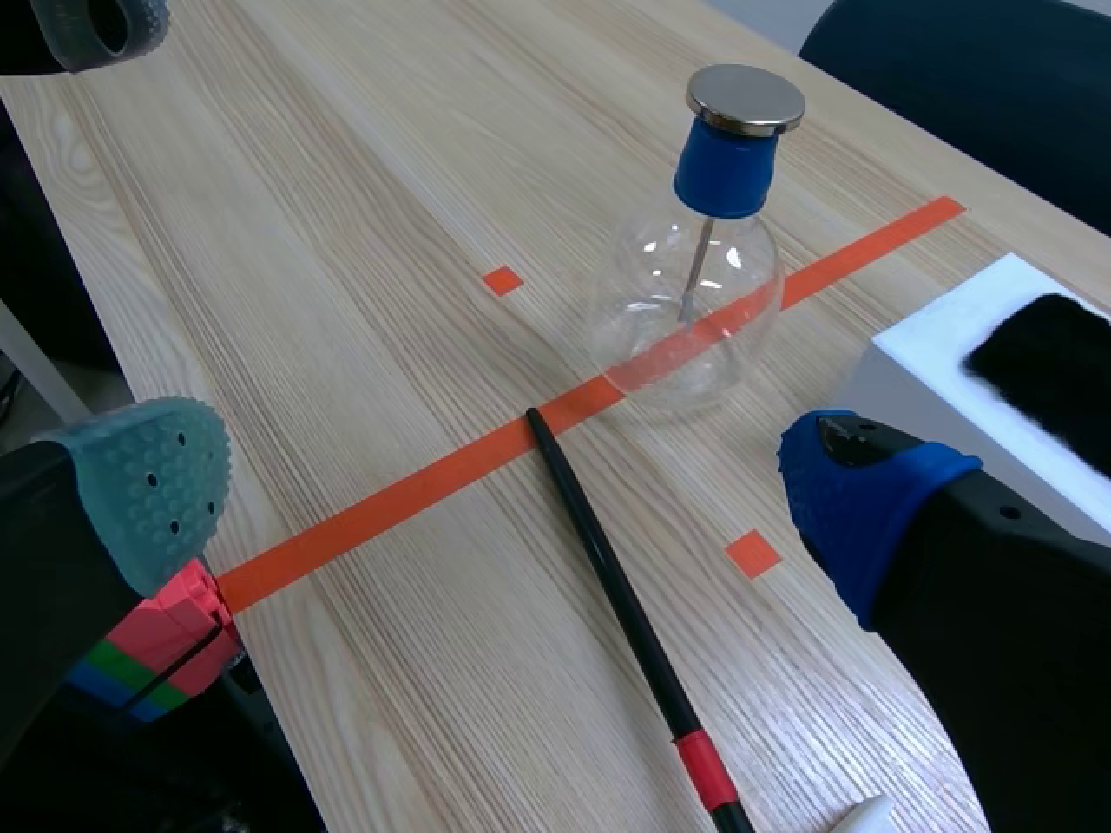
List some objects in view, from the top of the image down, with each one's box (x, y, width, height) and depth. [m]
1. dark blue chair: [800, 0, 311, 234]; 0.538 m
2. clear glass bottle: [588, 64, 216, 344]; 0.306 m
3. white plastic object: [588, 189, 195, 219]; 0.320 m
4. white box: [837, 253, 274, 292]; 0.289 m
5. black fuzzy cloth: [963, 295, 148, 182]; 0.288 m
6. black stick: [526, 408, 229, 425]; 0.238 m

